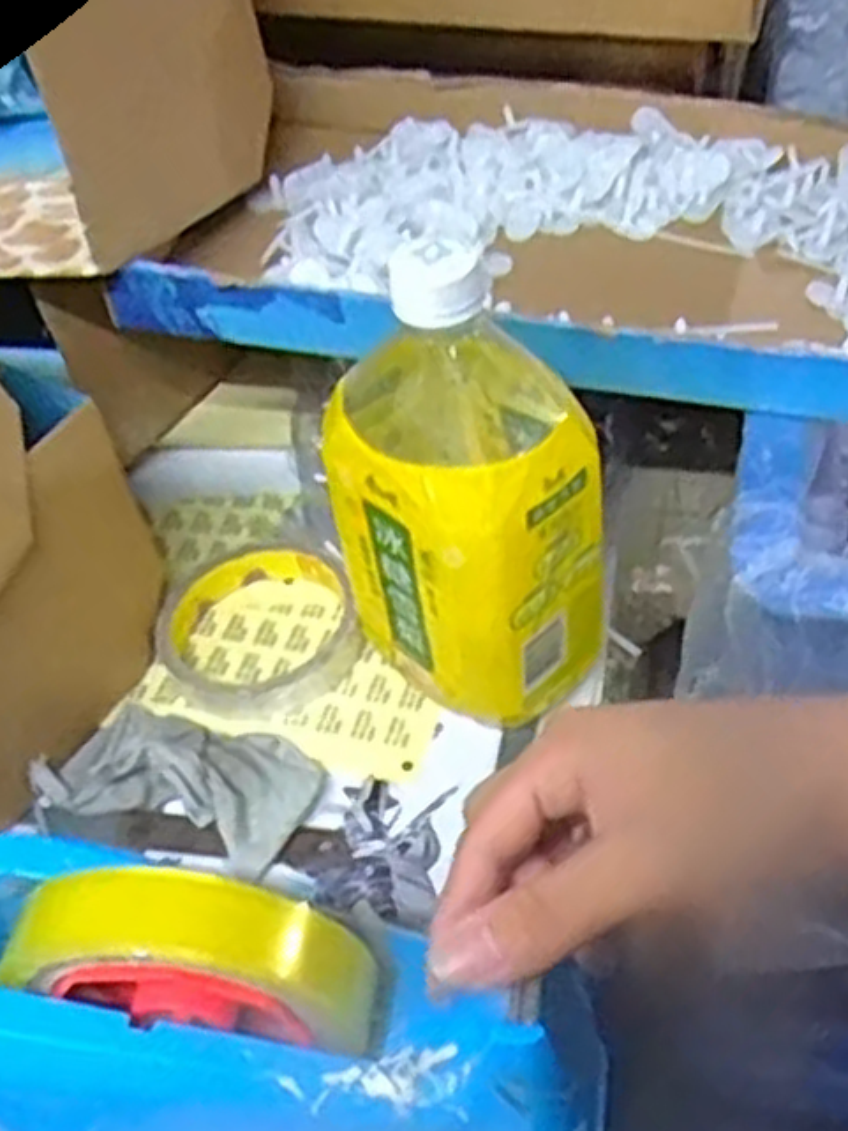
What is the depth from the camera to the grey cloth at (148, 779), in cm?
47.1
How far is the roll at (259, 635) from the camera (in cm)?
51.9
